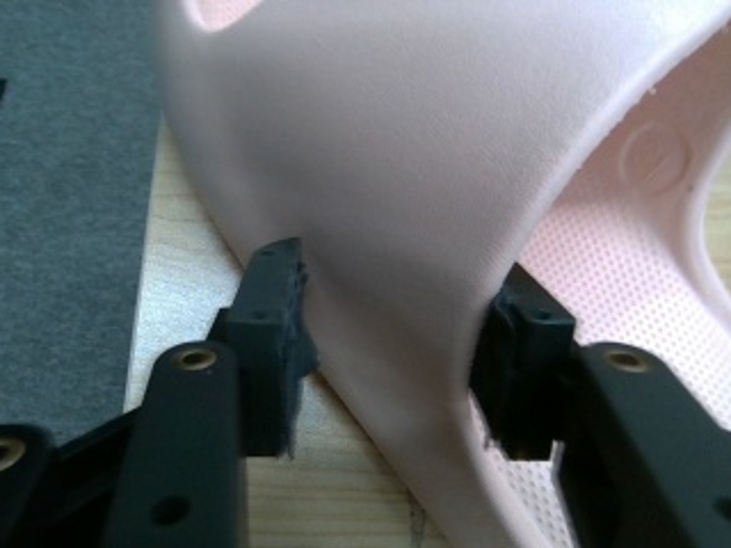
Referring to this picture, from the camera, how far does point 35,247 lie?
2.556 ft

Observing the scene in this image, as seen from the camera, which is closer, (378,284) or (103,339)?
(378,284)

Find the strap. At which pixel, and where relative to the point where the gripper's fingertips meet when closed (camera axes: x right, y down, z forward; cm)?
(414, 227), offset (0.7, -1.0, -2.7)

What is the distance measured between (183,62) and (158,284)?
0.056 m

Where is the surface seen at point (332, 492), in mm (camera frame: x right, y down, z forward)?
(-8, 53, 121)

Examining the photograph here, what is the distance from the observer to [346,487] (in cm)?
12.2

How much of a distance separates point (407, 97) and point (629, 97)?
3.3 centimetres

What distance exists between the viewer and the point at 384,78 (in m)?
0.086

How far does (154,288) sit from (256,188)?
1.73 inches

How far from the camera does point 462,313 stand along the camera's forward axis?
85 millimetres

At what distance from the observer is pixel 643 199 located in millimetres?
160

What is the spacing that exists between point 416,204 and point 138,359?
0.081 m

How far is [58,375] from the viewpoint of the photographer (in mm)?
729

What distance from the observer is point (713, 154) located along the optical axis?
0.152 meters

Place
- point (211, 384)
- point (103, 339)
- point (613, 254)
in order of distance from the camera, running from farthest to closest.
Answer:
point (103, 339), point (613, 254), point (211, 384)

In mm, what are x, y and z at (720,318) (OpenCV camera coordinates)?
(111, 14, 164)

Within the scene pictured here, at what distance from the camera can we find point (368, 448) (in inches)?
4.96

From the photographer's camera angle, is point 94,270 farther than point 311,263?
Yes
